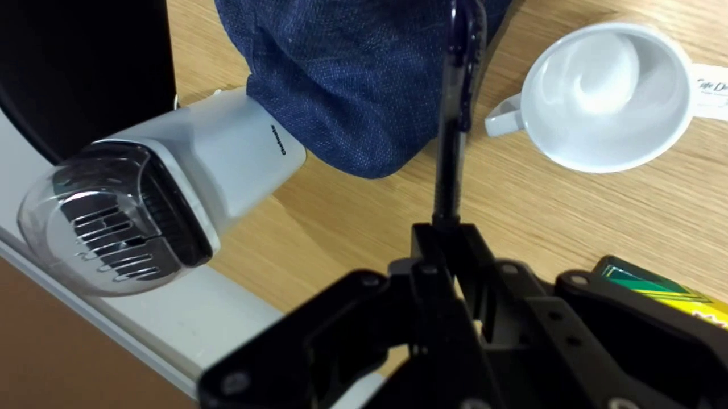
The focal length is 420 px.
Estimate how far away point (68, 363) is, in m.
0.662
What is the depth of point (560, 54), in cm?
26.8
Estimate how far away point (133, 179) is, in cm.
32.3
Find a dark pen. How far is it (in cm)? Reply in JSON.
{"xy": [454, 113], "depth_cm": 14.7}
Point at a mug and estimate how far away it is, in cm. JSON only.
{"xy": [605, 101], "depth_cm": 31.3}
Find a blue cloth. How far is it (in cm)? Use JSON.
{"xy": [346, 85], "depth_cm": 38.5}
